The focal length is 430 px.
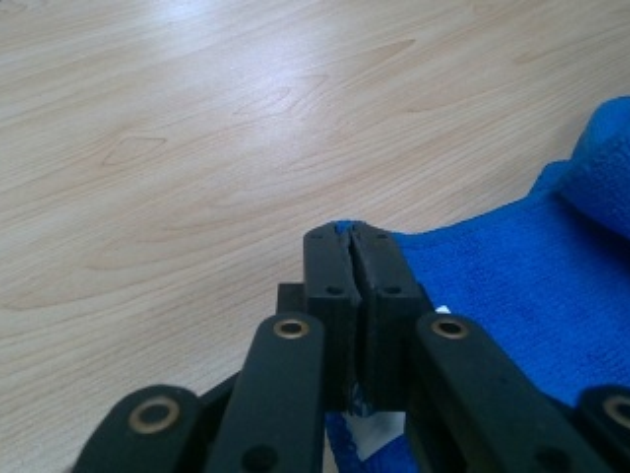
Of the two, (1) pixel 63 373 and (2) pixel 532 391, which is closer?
(2) pixel 532 391

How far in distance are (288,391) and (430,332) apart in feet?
0.086

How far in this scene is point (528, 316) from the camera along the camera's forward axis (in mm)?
149

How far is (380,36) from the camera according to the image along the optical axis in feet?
0.901

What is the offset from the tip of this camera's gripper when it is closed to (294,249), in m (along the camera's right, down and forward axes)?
(-0.014, -0.002, 0.057)

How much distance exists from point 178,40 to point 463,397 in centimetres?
26.7

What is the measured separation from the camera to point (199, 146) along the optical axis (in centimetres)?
20.2

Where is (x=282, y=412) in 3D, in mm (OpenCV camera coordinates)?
(-4, 23, 55)

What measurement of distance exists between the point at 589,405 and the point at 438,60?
0.244 meters

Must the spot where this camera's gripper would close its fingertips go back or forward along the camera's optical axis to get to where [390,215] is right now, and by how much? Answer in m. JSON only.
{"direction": "forward", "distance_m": 0.071}

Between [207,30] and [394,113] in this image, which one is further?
[207,30]

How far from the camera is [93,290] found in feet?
0.505

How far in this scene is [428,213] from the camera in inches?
7.35

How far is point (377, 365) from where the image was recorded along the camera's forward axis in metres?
0.079

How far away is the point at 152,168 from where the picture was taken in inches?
7.57

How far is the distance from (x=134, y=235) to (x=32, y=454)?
0.081 m

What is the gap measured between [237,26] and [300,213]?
159 millimetres

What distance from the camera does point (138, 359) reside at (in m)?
0.140

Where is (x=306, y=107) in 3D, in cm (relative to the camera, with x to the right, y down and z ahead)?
(-0.5, -6.8, 22.6)

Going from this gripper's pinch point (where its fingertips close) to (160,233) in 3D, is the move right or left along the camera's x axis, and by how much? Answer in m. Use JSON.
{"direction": "left", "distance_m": 0.069}

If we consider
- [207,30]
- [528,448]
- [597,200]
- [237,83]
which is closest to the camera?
[528,448]

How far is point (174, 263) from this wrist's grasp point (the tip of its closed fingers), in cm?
7.8

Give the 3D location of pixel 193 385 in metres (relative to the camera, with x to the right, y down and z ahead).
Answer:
(-0.039, 0.048, 0.136)

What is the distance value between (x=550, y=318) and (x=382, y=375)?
0.097 metres

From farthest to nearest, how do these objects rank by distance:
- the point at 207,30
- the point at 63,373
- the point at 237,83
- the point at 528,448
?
1. the point at 207,30
2. the point at 237,83
3. the point at 63,373
4. the point at 528,448

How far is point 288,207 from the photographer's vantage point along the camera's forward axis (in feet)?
0.603

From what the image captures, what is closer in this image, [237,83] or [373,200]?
[373,200]
